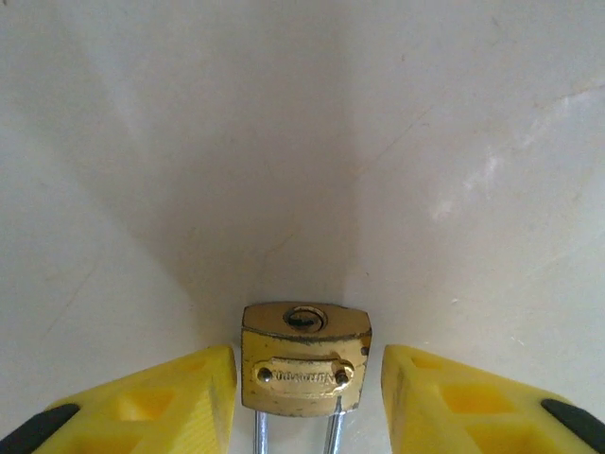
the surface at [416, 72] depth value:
7 cm
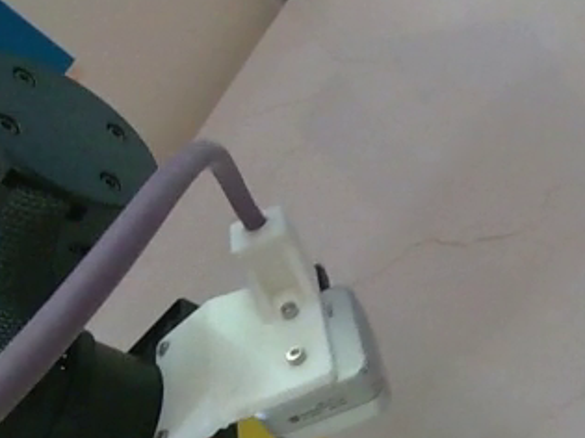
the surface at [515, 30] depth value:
50 cm
